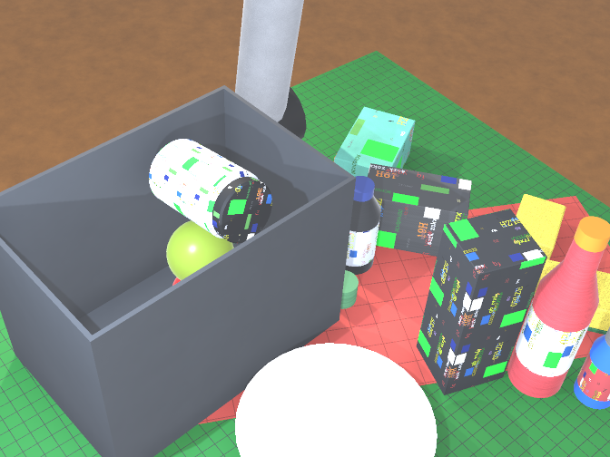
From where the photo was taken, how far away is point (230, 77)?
2.91 m

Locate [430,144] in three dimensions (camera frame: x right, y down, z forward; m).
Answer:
(0.182, -0.122, 1.197)

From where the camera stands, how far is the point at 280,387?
875 mm

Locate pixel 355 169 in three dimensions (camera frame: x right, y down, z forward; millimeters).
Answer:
(65, -77, 1071)

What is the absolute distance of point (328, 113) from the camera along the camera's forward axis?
1.24m

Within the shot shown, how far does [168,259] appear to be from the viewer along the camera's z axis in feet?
2.78

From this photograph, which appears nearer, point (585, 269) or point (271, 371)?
point (585, 269)

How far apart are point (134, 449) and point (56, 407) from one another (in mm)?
120

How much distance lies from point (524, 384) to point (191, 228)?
39.2cm

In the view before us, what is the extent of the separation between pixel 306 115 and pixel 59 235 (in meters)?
0.49

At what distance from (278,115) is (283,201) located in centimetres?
14.1

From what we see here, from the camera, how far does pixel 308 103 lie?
1.25 m

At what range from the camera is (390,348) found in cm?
93.2

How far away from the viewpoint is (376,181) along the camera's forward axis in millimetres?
1012

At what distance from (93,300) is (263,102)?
302 millimetres

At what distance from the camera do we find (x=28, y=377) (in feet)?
2.90

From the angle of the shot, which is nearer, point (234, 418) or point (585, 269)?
point (585, 269)

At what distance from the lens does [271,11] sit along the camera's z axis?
2.871 feet

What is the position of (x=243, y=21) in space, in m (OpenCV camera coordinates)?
(-0.067, -0.228, 0.910)

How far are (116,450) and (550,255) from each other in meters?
0.56
